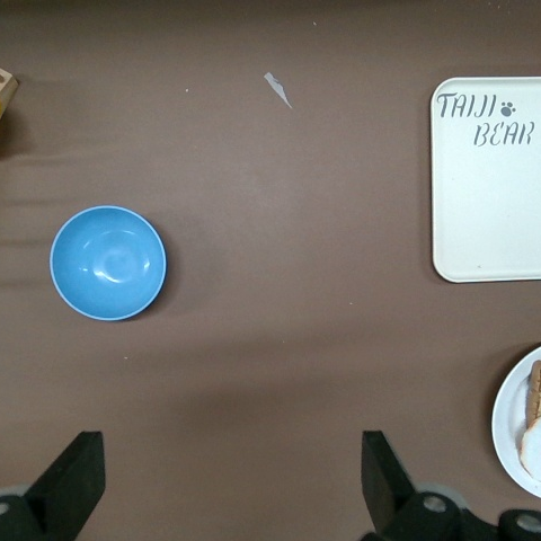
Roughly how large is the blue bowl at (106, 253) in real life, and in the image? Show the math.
Actual size ≈ 13.4 cm
Edge pixels: (50, 263), (166, 263)
Apparent size = 166 - 50 = 116 px
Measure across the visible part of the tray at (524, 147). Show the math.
Actual size ≈ 26.3 cm
Edge pixels: (524, 78), (527, 278)
Apparent size = √((527 - 524)² + (278 - 78)²) = 200 px
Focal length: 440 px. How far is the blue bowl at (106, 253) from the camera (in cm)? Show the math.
Distance from the camera = focal length × actual size / apparent size = 440 × 13.4 / 116 = 50.8 cm
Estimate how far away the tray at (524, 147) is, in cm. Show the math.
Distance from the camera = focal length × actual size / apparent size = 440 × 26.3 / 200 = 57.9 cm
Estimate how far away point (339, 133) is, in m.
0.561
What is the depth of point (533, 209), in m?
0.574
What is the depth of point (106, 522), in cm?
57.2
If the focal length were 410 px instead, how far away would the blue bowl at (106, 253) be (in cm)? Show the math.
Distance from the camera = focal length × actual size / apparent size = 410 × 13.4 / 116 = 47.4 cm
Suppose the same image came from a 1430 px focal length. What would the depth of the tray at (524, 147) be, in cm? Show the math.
Distance from the camera = focal length × actual size / apparent size = 1430 × 26.3 / 200 = 188.0 cm
